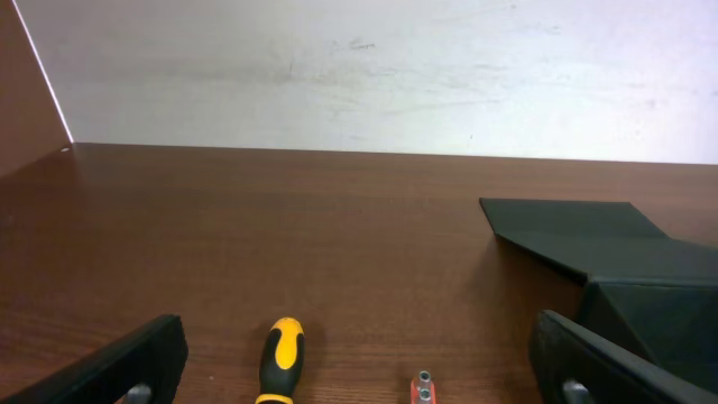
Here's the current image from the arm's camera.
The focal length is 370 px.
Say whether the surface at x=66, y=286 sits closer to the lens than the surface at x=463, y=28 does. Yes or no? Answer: yes
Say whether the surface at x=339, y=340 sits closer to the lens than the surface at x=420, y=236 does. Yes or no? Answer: yes
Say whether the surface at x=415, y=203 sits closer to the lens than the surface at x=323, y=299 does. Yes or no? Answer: no
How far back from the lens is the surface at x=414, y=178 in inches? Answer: approx. 21.5 inches
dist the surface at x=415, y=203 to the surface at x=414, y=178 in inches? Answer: approx. 2.8 inches
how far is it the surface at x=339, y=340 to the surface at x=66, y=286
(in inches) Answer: approx. 10.6 inches
